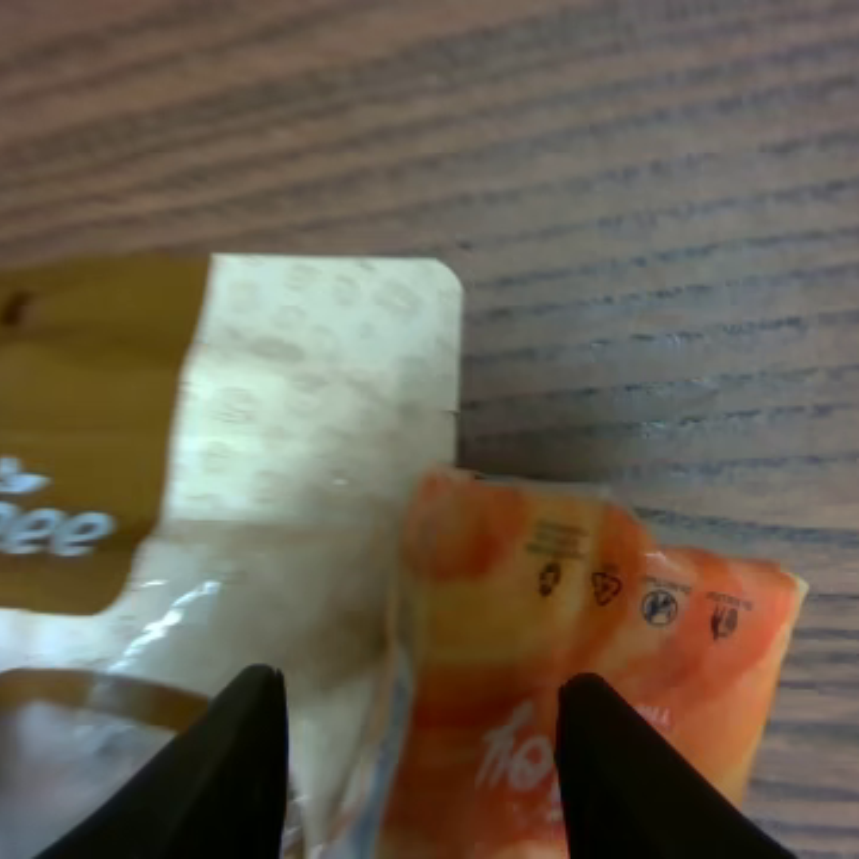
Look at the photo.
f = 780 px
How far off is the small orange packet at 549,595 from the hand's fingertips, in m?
roughly 0.020 m
